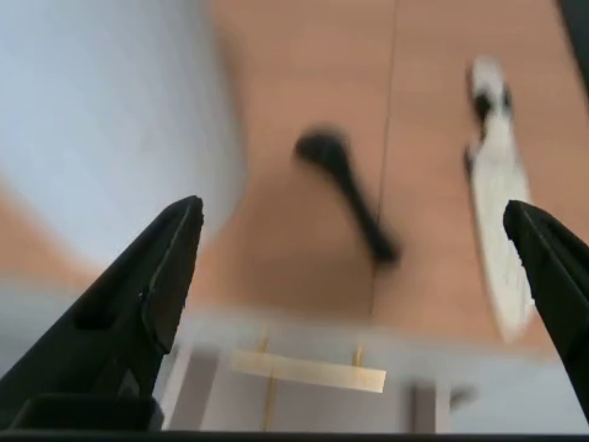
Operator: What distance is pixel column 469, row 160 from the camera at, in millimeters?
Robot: Depth: 344 mm.
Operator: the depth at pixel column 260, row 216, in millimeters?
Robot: Somewhere near 319 mm.
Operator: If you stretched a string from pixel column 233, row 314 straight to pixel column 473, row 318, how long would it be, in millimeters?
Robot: It comes to 166 mm.
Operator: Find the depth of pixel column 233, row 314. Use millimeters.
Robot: 283 mm.
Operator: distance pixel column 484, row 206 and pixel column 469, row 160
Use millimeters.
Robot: They're about 55 mm apart.
